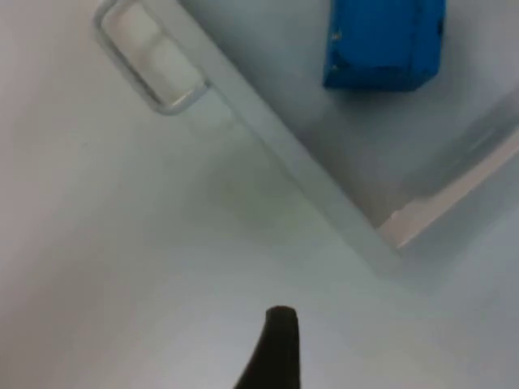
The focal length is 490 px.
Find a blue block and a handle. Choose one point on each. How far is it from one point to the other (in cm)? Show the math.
Blue block: at (384, 42), depth ≈ 21.8 cm
Handle: at (170, 109), depth ≈ 27.7 cm
Offset across the image ≈ 10.6 cm
Depth offset = 27.7 - 21.8 = 5.9 cm
Total distance = sqrt(offset across the image^2 + depth offset^2) = sqrt(10.6^2 + 5.9^2) = 12.1 cm
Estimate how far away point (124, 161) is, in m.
0.276
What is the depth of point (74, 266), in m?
0.273
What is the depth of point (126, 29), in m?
0.278
